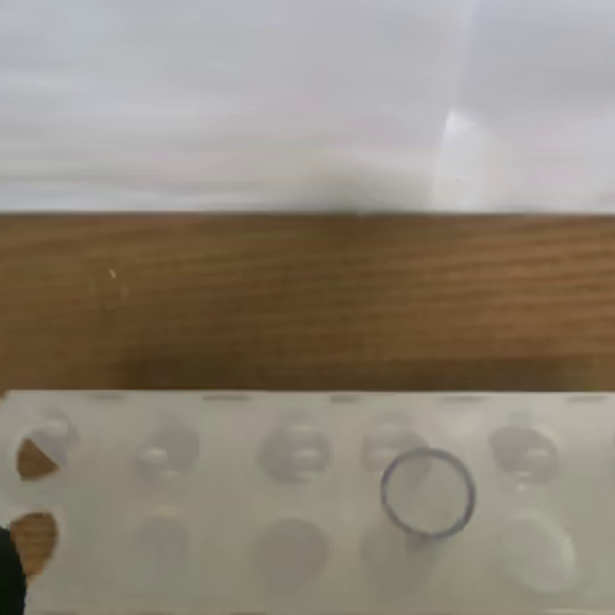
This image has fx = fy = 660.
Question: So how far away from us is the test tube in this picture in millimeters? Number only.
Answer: 158

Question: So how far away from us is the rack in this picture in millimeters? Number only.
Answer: 155

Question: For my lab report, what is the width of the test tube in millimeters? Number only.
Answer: 19

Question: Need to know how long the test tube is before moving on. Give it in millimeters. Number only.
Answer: 33

